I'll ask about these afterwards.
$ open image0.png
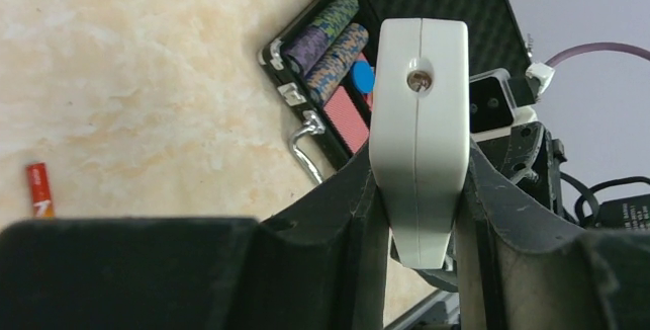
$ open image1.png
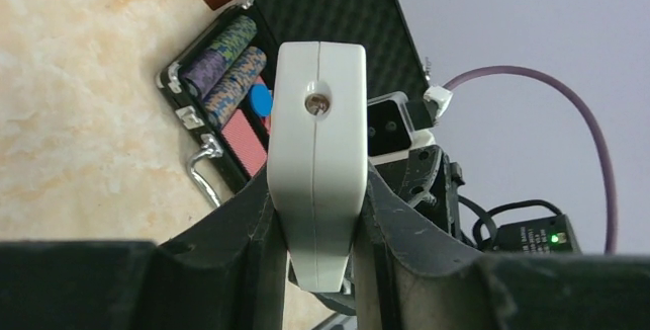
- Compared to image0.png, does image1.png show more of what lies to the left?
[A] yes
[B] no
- B
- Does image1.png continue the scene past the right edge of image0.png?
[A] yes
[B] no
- A
